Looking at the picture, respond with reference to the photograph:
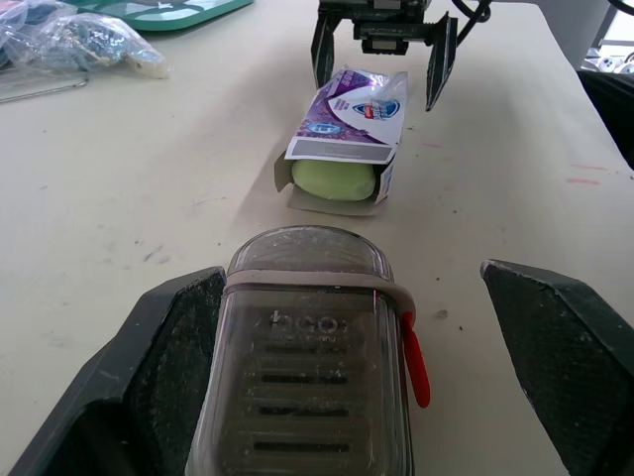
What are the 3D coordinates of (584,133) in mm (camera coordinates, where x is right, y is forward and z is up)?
(204, 303, 84)

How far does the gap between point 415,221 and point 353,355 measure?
116 millimetres

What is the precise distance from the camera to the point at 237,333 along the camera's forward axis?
0.406 ft

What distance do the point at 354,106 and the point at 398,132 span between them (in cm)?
4.0

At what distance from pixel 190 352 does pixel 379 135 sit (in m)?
0.175

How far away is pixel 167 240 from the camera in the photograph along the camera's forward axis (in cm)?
20.1

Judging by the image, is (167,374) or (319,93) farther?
(319,93)

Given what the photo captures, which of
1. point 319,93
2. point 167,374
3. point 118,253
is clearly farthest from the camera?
point 319,93

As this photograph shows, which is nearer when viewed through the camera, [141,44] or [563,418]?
[563,418]

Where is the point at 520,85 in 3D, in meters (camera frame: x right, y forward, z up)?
(0.185, 0.364, 0.146)

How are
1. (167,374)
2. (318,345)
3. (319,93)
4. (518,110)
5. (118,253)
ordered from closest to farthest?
1. (167,374)
2. (318,345)
3. (118,253)
4. (319,93)
5. (518,110)

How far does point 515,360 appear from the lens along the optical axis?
88 millimetres

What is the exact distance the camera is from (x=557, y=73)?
39.0 centimetres

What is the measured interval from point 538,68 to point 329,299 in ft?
1.305

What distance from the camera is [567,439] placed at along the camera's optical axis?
0.070 metres

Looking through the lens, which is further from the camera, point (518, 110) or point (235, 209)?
point (518, 110)

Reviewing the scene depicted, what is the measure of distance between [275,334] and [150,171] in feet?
0.560

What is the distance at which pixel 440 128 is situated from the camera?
29.6cm

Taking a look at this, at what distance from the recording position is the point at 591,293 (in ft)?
0.238

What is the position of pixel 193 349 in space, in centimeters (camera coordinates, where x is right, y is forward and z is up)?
(-2.6, 7.8, -2.2)

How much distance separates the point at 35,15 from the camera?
14.15 inches

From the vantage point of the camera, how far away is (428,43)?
28.5 cm
